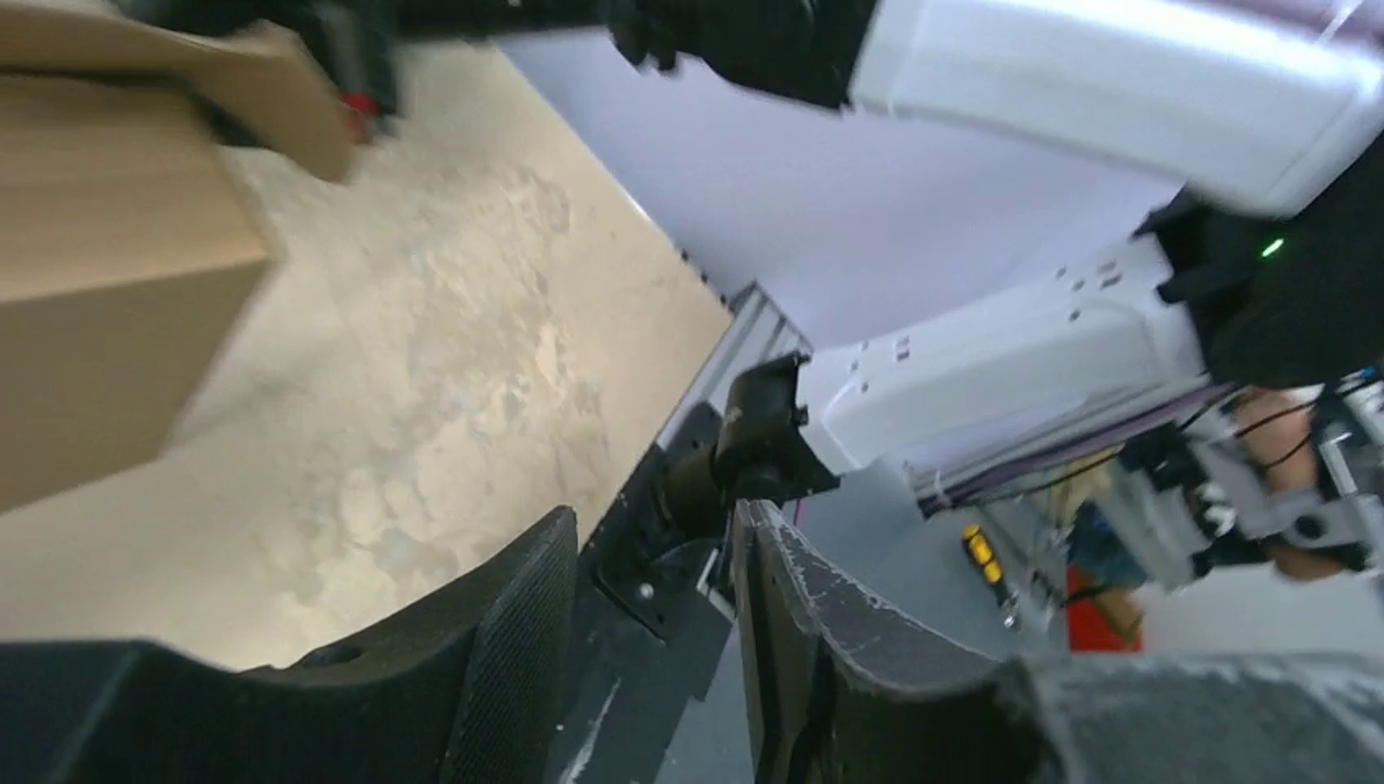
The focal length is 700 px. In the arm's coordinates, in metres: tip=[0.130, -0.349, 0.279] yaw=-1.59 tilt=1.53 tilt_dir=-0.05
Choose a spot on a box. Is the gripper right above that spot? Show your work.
Box: at (136, 257)
Where the gripper would land: (294, 741)
Error right in the image ≈ -0.112 m
Error up in the image ≈ 0.061 m
Image right, in the arm's axes = (cos(yaw), sin(yaw)) = (cos(-1.59), sin(-1.59)) = (-0.019, -1.000)
Image up, in the arm's axes = (-sin(yaw), cos(yaw)) = (1.000, -0.019)
Move = error right × image right + error up × image up = -0.112 × (-0.019, -1.000) + 0.061 × (1.000, -0.019) = (0.063, 0.111) m
Goal = tip + move = (0.130, -0.349) + (0.063, 0.111) = (0.193, -0.238) m
Length of the move = √(0.063² + 0.111²) = 0.128 m
Lined up (within 0.02 m)? 0.128 ≥ 0.02, so no
